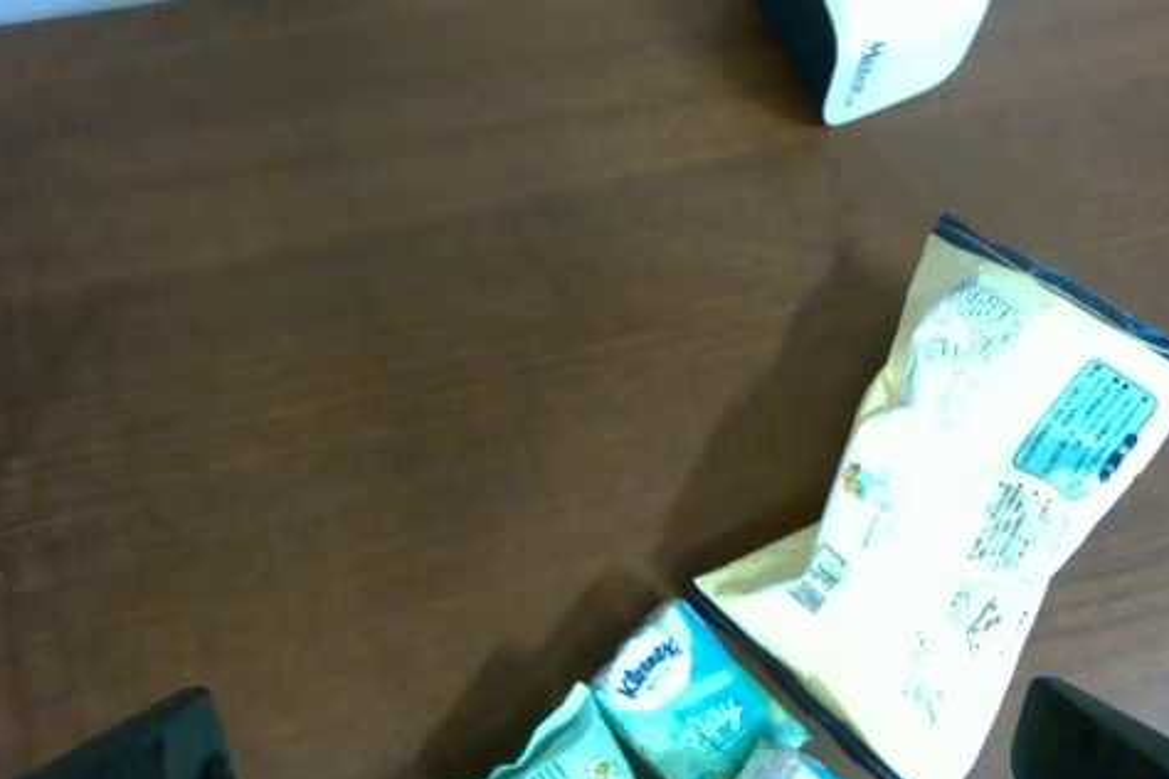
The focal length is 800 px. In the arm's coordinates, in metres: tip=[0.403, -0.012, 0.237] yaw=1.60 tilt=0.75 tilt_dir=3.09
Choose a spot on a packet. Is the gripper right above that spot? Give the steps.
Packet: at (686, 706)
Where the gripper would land: (578, 701)
Gap right in the picture ~ 0.041 m
Gap up in the picture ~ -0.001 m
Picture right, in the arm's axes = (cos(yaw), sin(yaw)) = (cos(1.60), sin(1.60)) = (-0.029, 1.000)
Picture up, in the arm's axes = (-sin(yaw), cos(yaw)) = (-1.000, -0.029)
Move = gap right * picture right + gap up * picture up = 0.041 * (-0.029, 1.000) + (-0.001) * (-1.000, -0.029) = (0.000, 0.041) m
New position = tip + move = (0.403, -0.012) + (0.000, 0.041) = (0.403, 0.029) m
Distance to move = sqrt(0.000**2 + 0.041**2) = 0.041 m
Lined up (within 0.02 m)? 0.041 >= 0.02, so no
